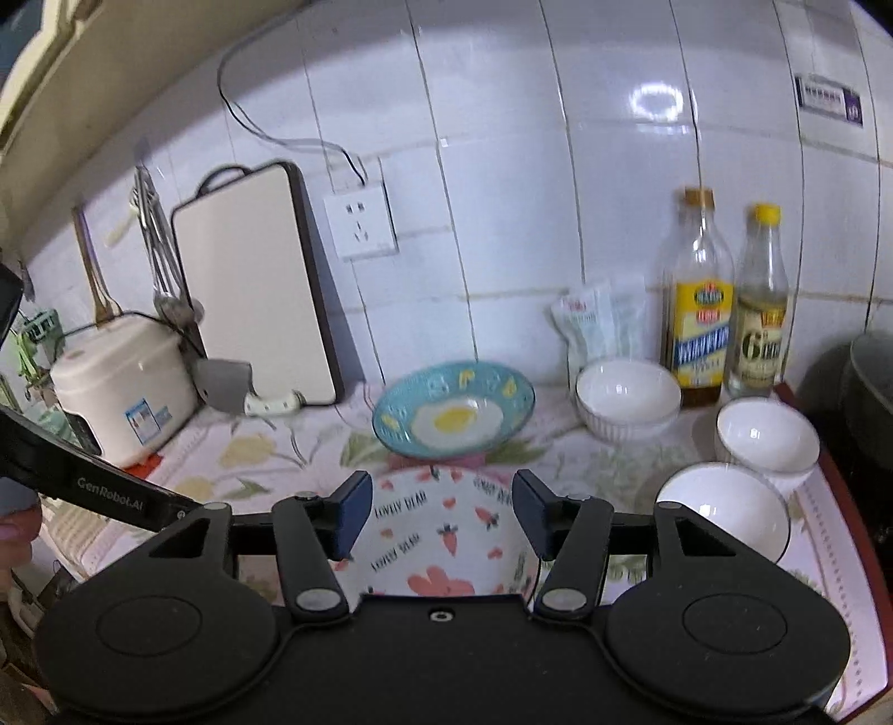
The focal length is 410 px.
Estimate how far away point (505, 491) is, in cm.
34.5
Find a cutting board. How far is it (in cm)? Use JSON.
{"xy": [243, 240], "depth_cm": 53.6}
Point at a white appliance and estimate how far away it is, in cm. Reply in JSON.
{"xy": [125, 391], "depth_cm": 52.1}
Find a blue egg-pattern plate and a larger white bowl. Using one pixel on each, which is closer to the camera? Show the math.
Blue egg-pattern plate: pixel (447, 411), depth ≈ 54.2 cm
Larger white bowl: pixel (624, 399), depth ≈ 44.3 cm
Comparison: 44.3 < 54.2
Answer: larger white bowl
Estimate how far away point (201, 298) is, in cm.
60.2
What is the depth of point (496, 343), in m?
0.556
